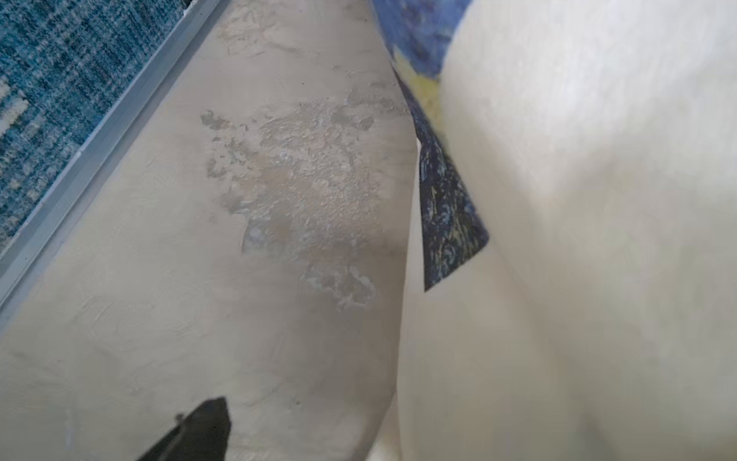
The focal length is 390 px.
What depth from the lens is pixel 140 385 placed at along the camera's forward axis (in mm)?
191

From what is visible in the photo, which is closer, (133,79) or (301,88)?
(301,88)

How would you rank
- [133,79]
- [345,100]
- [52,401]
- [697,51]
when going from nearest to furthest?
[697,51] < [52,401] < [345,100] < [133,79]

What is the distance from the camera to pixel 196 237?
0.705 feet

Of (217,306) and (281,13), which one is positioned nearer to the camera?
(217,306)

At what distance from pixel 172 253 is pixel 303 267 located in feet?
0.217

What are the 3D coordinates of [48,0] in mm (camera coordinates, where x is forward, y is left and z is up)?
(249, 185, 127)

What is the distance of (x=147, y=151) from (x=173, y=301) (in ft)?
0.287

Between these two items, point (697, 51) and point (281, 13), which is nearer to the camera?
point (697, 51)

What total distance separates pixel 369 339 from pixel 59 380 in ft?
0.442

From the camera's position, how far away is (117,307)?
20.6cm

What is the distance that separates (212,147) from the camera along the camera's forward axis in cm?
23.4

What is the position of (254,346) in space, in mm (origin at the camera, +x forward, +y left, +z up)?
(191, 50, -48)

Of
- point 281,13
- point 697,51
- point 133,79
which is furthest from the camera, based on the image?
point 133,79

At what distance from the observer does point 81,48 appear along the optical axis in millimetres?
276

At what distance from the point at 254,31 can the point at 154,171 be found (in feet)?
0.354

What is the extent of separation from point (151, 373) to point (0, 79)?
18.3cm

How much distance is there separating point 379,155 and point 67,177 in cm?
21.6

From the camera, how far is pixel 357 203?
211 millimetres

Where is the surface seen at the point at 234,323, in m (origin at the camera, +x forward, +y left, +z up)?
(0.196, 0.060, -0.039)

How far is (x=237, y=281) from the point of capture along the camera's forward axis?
20.3cm

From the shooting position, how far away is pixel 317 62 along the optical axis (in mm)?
251

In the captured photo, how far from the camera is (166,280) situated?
20.8 centimetres
